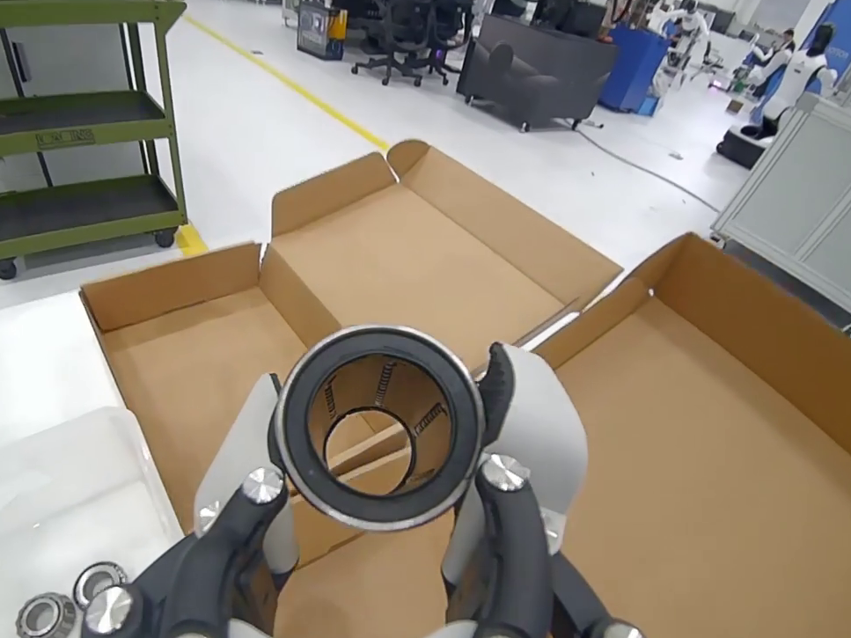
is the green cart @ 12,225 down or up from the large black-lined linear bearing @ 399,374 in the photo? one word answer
up
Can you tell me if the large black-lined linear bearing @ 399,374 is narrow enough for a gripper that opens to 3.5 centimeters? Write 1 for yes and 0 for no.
0
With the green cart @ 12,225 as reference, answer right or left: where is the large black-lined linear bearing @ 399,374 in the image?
right
